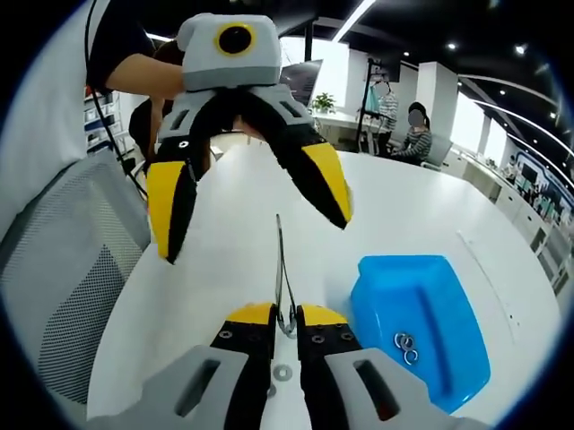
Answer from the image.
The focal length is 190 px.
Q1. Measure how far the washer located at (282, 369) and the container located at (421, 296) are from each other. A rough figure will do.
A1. About 7 in.

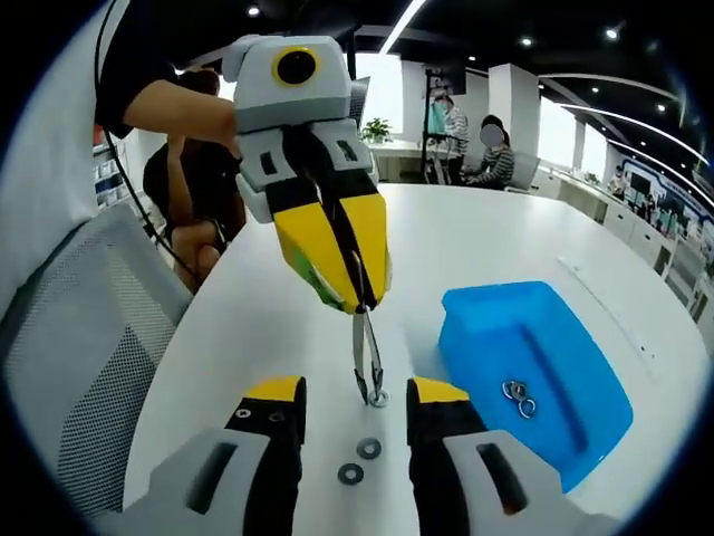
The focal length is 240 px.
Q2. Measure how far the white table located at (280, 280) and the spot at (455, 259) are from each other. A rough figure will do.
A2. About 9 in.

